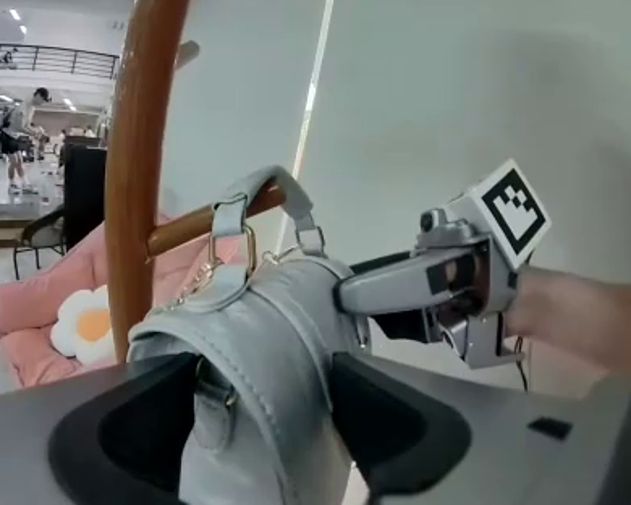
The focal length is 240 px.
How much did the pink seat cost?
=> I can't tell what the pink seat cost from a photo.
which one is more distant the point at (266, 408) or the point at (193, 230)
Format: JSON
=> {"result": "point at (193, 230)"}
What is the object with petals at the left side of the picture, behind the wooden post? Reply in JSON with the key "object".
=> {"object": "flower-shaped cushion"}
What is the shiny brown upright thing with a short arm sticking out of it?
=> A wooden coat stand
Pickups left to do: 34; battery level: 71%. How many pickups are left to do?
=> There are 34 pickups left to do.
